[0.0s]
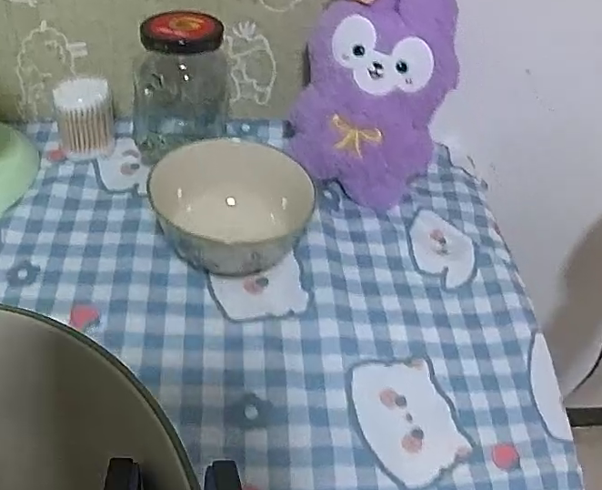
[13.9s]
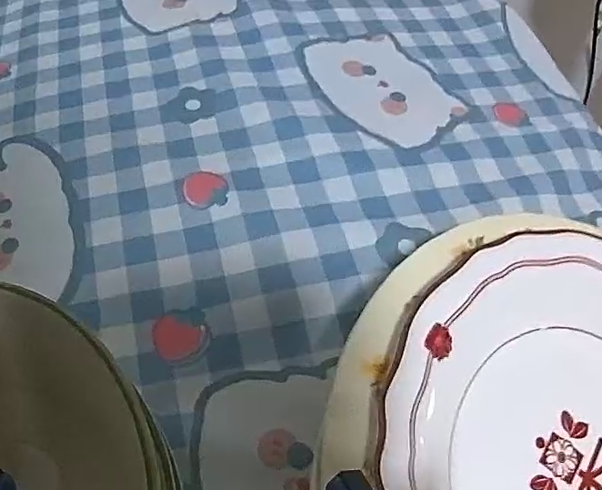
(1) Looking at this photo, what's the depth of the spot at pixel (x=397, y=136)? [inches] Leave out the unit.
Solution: 12.0
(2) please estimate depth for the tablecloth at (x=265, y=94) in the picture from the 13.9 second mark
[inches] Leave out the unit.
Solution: 12.4
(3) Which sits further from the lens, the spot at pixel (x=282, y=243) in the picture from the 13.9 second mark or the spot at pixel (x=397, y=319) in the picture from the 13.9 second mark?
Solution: spot at pixel (x=282, y=243) in the picture from the 13.9 second mark
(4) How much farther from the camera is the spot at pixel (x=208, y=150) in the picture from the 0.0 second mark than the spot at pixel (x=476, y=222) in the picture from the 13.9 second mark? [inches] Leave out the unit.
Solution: 9.0
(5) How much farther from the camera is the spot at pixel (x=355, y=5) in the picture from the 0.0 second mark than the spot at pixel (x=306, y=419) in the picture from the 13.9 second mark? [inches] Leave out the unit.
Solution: 10.1
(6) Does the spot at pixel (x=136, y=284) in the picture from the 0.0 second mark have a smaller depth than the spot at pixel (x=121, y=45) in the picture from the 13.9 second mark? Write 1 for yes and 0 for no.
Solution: 0
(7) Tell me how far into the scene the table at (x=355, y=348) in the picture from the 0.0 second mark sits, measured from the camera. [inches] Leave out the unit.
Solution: 16.3
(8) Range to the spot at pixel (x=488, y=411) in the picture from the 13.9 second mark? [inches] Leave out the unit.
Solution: 7.7
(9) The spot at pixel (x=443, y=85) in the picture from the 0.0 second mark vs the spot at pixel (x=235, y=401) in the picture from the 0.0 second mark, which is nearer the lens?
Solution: spot at pixel (x=235, y=401) in the picture from the 0.0 second mark
